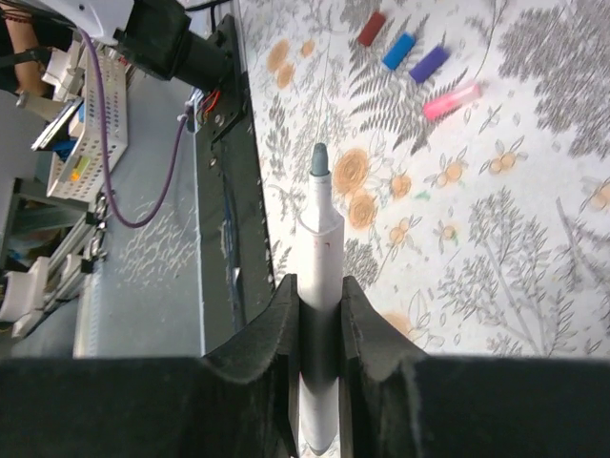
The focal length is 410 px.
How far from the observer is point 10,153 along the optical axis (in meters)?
2.138

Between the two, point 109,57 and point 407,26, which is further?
point 109,57

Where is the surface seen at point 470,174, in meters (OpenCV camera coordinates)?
(0.111, -0.037, 0.272)

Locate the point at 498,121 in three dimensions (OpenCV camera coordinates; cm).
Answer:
(12.7, -7.0, 26.5)

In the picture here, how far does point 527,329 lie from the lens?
0.224m

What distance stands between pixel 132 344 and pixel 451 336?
1.622 ft

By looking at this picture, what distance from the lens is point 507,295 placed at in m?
0.237

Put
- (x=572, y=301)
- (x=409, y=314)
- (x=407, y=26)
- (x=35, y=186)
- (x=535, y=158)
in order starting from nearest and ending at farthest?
(x=572, y=301) → (x=535, y=158) → (x=409, y=314) → (x=407, y=26) → (x=35, y=186)

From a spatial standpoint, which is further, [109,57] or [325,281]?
[109,57]

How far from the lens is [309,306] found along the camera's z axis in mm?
120

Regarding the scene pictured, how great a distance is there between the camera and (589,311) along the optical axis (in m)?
0.204

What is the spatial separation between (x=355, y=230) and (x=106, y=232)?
2.064 feet

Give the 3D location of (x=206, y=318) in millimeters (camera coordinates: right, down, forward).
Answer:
(-110, 100, 467)

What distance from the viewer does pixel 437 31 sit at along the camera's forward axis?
32.1cm

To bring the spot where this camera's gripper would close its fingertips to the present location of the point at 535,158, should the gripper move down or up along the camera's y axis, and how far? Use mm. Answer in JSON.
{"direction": "up", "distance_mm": 62}

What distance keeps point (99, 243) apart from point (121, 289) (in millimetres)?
168

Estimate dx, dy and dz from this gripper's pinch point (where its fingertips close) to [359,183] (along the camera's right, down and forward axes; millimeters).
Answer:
(40, -58, 196)

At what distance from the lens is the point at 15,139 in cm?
216.0

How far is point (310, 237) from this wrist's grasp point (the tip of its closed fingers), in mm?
45

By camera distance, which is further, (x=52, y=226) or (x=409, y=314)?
(x=52, y=226)

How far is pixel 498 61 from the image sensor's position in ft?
0.900

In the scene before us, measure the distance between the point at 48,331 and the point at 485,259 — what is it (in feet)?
3.245

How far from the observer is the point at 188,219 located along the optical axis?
55.5 cm

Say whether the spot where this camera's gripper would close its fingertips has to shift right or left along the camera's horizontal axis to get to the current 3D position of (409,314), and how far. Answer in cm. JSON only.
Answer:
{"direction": "right", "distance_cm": 6.7}

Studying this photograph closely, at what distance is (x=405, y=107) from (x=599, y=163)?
14.9 cm

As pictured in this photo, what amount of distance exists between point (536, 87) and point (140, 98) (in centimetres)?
77.0

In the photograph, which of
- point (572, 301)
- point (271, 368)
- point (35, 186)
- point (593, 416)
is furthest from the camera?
point (35, 186)
